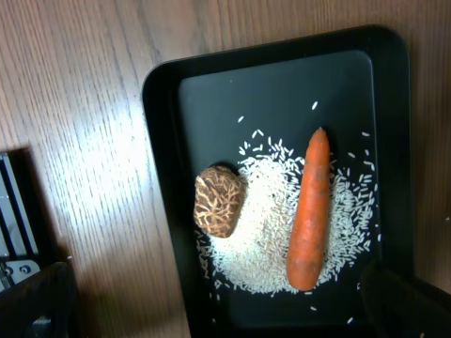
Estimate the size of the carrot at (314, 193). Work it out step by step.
True size ≈ 13.2 cm
Edges: (299, 289), (325, 133)
Size in pixels = √((325 - 299)² + (289 - 133)²) = 158 px
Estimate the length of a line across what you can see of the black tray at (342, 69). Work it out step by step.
True size ≈ 18.8 cm
Edges: (167, 215), (409, 172)
Size in pixels = √((409 - 167)² + (215 - 172)²) = 246 px
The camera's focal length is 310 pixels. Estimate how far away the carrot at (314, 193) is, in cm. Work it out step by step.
Depth = focal length × true size / size in pixels = 310 × 13.2 / 158 = 25.9 cm
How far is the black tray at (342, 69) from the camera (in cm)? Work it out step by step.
Depth = focal length × true size / size in pixels = 310 × 18.8 / 246 = 23.7 cm
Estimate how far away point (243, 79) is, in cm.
24.9
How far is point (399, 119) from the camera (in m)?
0.215
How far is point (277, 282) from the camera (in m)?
0.288
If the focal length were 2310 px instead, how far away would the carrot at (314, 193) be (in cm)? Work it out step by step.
Depth = focal length × true size / size in pixels = 2310 × 13.2 / 158 = 193.0 cm
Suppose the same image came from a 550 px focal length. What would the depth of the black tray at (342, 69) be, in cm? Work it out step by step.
Depth = focal length × true size / size in pixels = 550 × 18.8 / 246 = 42.0 cm
